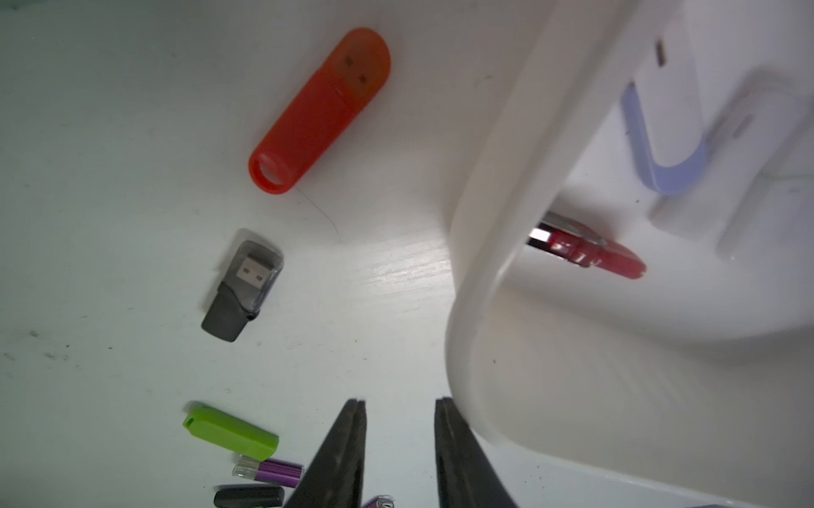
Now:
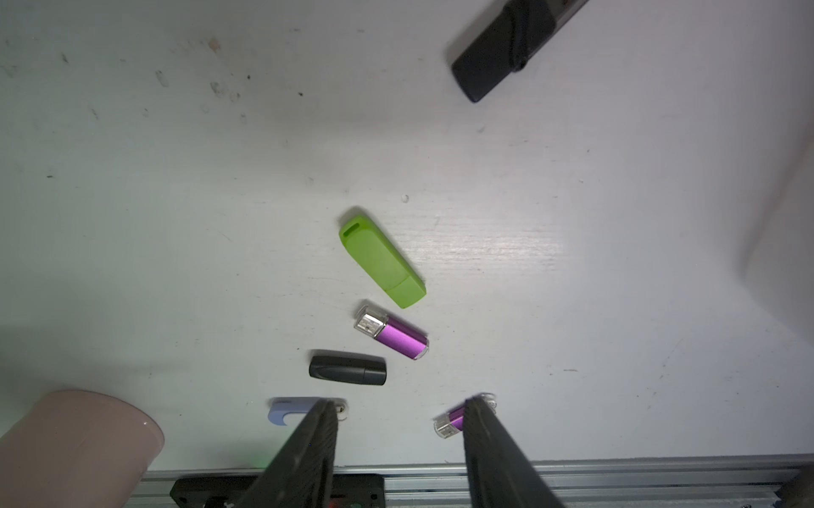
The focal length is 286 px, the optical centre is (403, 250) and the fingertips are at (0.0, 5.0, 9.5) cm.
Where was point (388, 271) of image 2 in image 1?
[234, 442]
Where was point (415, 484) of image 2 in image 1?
out of view
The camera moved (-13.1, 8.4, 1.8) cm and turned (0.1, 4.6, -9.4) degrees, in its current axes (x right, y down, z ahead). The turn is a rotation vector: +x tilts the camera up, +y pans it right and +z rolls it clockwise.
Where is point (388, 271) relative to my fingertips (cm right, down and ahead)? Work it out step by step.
In image 1: (234, 442)
Lens distortion: small
With the camera's turn undone = (234, 442) rotated by (-0.1, -4.6, 9.4) degrees = (170, 420)
Disparity in x = 170 - 388 = -218 px
Pixels from centre = 170 - 403 = -233 px
Depth = (focal length × move right - pixels from centre × move ahead) / disparity = (286 × (-13.1) - (-233) × 1.8) / (-218) = (-3746.6 - (-419.4)) / (-218) = -3327.2 / (-218) = 15.3 cm
Right of the camera = (x - centre x) × depth / focal length = (388 - 403) × 15.3 / 286 = -0.8 cm
Down from the camera = (y - centre y) × depth / focal length = (271 - 250) × 15.3 / 286 = 1.1 cm
Offset = (right, down, depth) - fingertips = (-0.8, 1.1, 15.3) - (0.0, 5.0, 9.5) = (-0.8, -3.9, 5.8) cm
Between the fingers? no
